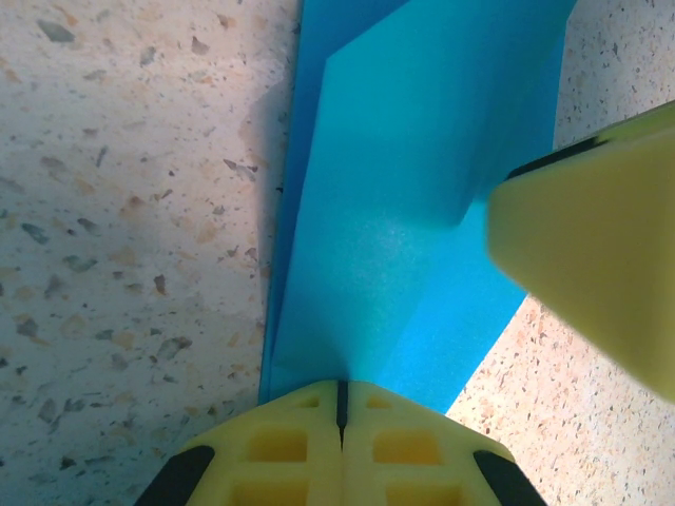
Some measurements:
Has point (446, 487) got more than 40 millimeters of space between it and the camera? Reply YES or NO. YES
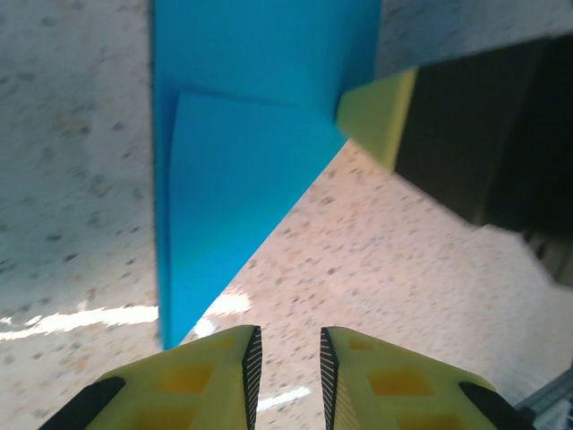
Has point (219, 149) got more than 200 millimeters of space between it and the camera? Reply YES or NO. NO
